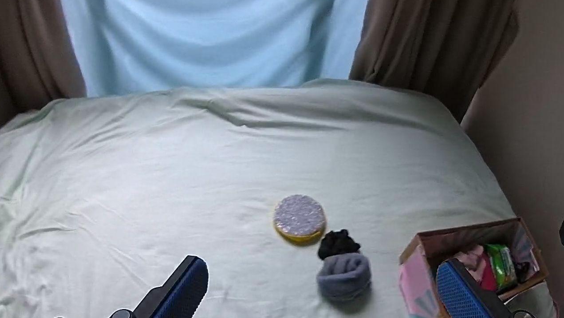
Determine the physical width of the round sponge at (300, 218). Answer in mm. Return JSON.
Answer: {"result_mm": 117}
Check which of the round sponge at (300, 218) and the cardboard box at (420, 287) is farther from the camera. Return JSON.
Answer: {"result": "round sponge"}
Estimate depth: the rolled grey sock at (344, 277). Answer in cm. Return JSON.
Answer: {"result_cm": 44.9}
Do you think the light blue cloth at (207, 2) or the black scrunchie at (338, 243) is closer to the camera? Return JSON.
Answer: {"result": "black scrunchie"}
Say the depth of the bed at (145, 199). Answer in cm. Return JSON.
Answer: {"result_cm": 53.1}
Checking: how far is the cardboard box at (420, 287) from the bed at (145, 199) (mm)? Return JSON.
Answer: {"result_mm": 605}
